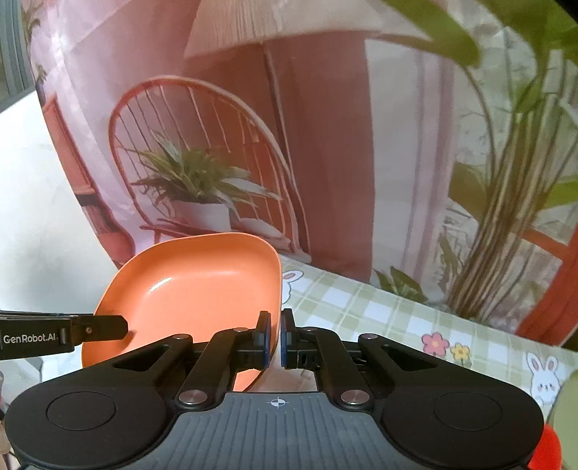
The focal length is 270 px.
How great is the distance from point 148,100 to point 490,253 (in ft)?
1.824

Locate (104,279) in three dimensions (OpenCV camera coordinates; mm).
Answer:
(-792, 181, 987)

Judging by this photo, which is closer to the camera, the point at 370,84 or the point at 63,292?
the point at 370,84

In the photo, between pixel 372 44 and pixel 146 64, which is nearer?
pixel 372 44

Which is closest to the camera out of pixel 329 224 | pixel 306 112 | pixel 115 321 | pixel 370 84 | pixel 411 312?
pixel 115 321

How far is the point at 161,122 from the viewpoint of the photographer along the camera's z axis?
1.305ft

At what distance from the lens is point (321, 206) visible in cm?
40.3

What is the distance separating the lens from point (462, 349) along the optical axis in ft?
0.990

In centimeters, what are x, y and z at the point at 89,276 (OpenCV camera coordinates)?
(-84.4, 16.4, 94.0)

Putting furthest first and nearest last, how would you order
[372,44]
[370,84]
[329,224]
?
[329,224] → [370,84] → [372,44]

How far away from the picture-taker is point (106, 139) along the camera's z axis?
471mm

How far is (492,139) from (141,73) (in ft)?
1.573

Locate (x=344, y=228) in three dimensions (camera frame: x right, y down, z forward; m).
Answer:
(0.084, -0.010, 0.413)

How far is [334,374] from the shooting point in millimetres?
65

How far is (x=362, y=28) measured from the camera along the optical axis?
0.206 m

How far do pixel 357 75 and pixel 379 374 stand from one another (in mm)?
275

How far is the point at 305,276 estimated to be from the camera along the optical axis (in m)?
0.448

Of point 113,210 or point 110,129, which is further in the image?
point 113,210

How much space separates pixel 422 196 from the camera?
309 mm

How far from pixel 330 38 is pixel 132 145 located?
41.9 centimetres

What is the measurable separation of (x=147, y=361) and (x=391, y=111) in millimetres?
295

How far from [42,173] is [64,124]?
0.373 m

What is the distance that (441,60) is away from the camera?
0.194m
